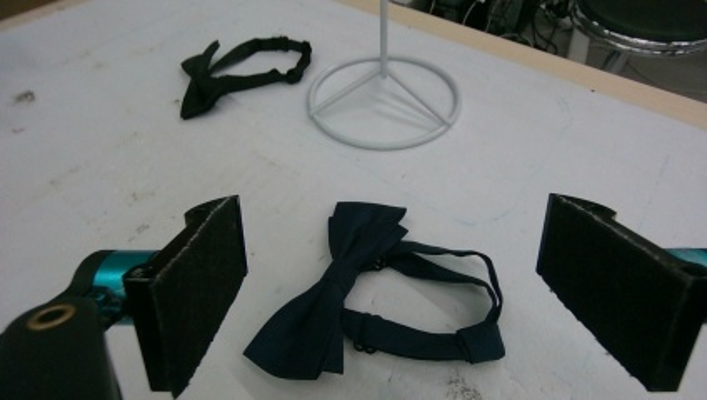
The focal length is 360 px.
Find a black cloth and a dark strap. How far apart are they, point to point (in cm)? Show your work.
Black cloth: at (295, 347), depth ~ 18.2 cm
Dark strap: at (209, 87), depth ~ 32.1 cm
Difference across the image ~ 20.0 cm
Depth difference = 32.1 - 18.2 = 13.9 cm
Straight-line distance = sqrt(difference across the image**2 + depth difference**2) = sqrt(20.0**2 + 13.9**2) = 24.4 cm
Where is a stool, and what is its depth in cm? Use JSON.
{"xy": [649, 29], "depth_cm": 80.8}
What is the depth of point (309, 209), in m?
0.25
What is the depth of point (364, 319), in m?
0.20
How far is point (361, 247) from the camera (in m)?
0.22
